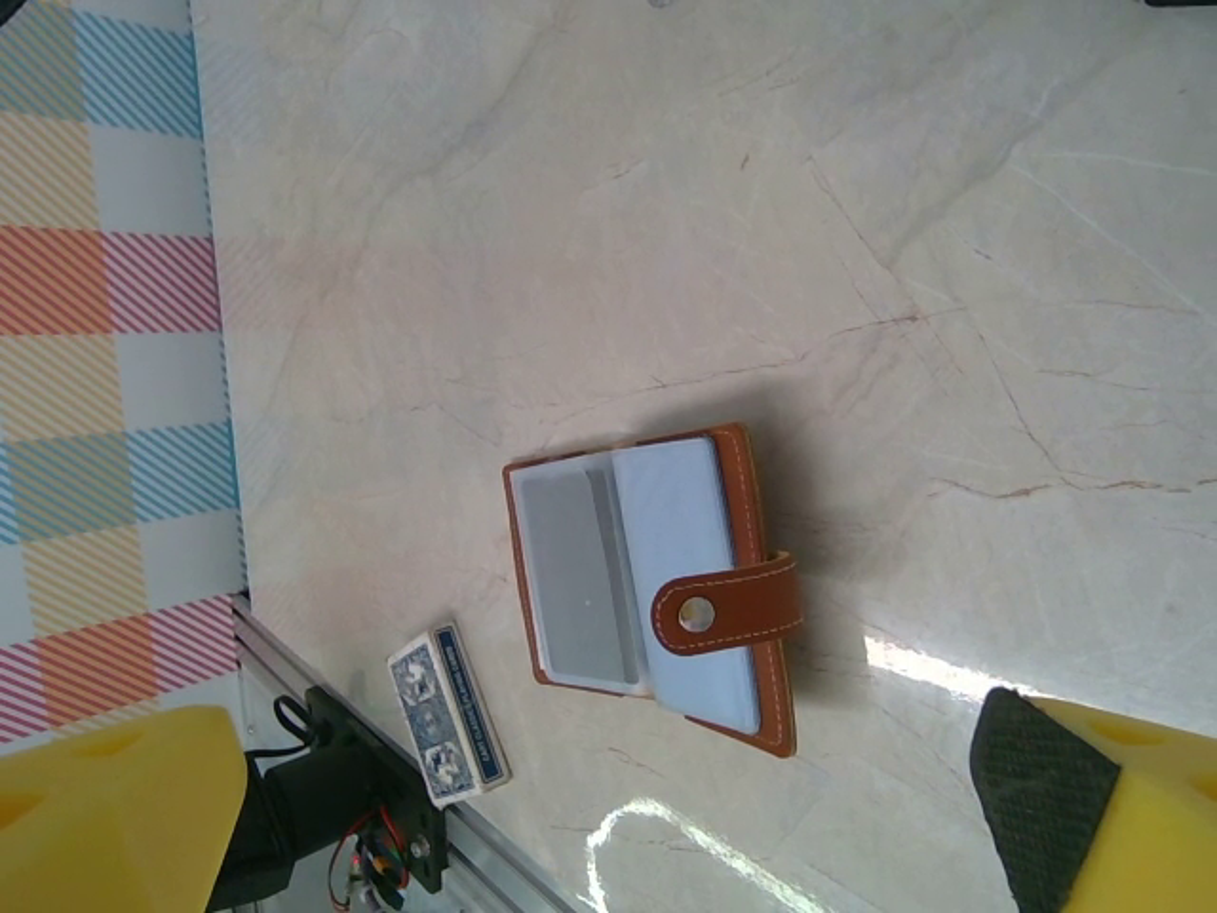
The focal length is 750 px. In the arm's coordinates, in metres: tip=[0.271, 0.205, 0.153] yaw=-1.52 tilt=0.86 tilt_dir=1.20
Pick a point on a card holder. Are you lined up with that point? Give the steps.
Card holder: pixel (719, 674)
Where the gripper would land, going straight down: (1020, 534)
Offset right in the image ≈ -0.081 m
Offset up in the image ≈ -0.057 m
Image right, in the arm's axes = (cos(yaw), sin(yaw)) = (cos(-1.52), sin(-1.52)) = (0.051, -0.999)
Image up, in the arm's axes = (-sin(yaw), cos(yaw)) = (0.999, 0.051)
Move = offset right · image right + offset up · image up = -0.081 · (0.051, -0.999) + (-0.057) · (0.999, 0.051) = (-0.061, 0.078) m
New position = tip + move = (0.271, 0.205) + (-0.061, 0.078) = (0.210, 0.283) m
Distance to move = √((-0.061)² + 0.078²) = 0.099 m
Lined up (within 0.02 m)? 0.099 ≥ 0.02, so no
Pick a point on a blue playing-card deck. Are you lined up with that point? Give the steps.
Blue playing-card deck: pixel (459, 750)
Where the gripper would land, going straight down: (1020, 534)
Offset right in the image ≈ -0.260 m
Offset up in the image ≈ -0.160 m
Image right, in the arm's axes = (cos(yaw), sin(yaw)) = (cos(-1.52), sin(-1.52)) = (0.051, -0.999)
Image up, in the arm's axes = (-sin(yaw), cos(yaw)) = (0.999, 0.051)
Move = offset right · image right + offset up · image up = -0.260 · (0.051, -0.999) + (-0.160) · (0.999, 0.051) = (-0.173, 0.252) m
New position = tip + move = (0.271, 0.205) + (-0.173, 0.252) = (0.098, 0.457) m
Distance to move = √((-0.173)² + 0.252²) = 0.306 m
Lined up (within 0.02 m)? 0.306 ≥ 0.02, so no
